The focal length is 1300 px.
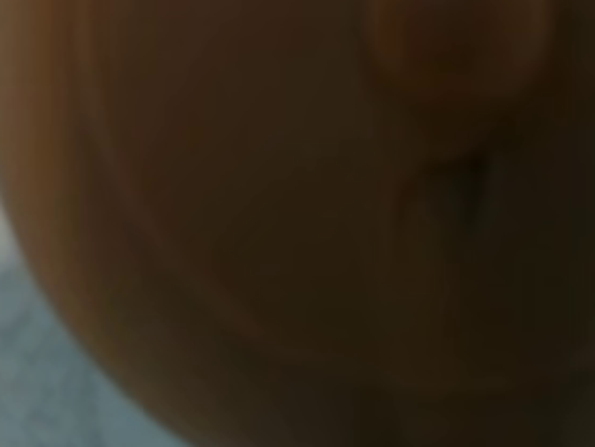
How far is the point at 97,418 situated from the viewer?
0.200 meters

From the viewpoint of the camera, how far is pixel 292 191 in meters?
0.131

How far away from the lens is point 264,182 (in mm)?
131

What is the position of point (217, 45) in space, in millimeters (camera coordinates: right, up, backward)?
(-8, 18, -132)

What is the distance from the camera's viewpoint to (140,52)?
0.133 metres

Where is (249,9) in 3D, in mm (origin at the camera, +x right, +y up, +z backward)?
(-5, 21, -132)

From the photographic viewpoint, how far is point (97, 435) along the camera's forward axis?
0.200 metres

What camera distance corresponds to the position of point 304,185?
0.429ft

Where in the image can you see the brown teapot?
(437, 78)

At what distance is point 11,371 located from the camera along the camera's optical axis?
0.193 metres

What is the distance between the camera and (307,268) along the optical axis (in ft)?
0.428
